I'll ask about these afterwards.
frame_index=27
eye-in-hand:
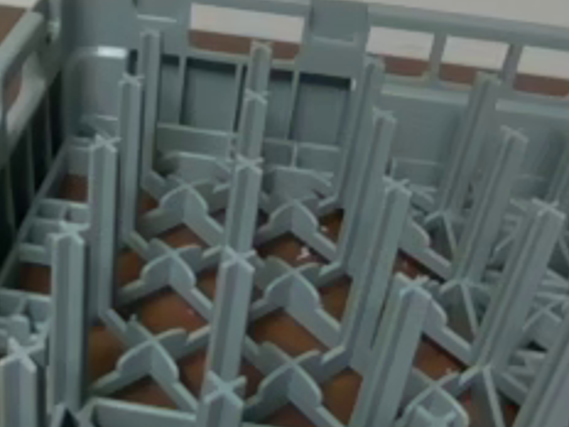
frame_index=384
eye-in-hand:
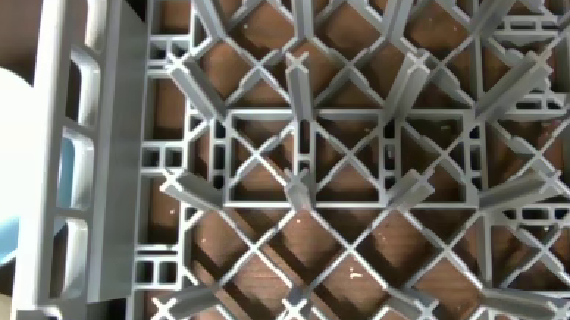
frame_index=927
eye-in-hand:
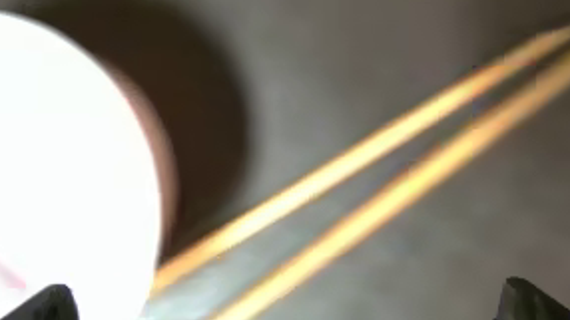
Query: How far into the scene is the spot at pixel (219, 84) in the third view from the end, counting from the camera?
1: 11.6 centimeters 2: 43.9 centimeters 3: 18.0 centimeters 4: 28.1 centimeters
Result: 2
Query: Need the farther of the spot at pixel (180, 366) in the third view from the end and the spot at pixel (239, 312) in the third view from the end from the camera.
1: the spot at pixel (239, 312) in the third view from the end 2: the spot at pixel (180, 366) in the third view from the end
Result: 2
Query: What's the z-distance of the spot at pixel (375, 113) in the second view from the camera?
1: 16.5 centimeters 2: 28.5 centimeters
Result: 2
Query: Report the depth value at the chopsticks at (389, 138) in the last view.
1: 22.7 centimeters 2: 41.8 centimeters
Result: 1
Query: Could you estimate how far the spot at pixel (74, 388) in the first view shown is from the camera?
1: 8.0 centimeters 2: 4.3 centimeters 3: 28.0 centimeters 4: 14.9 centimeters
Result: 3
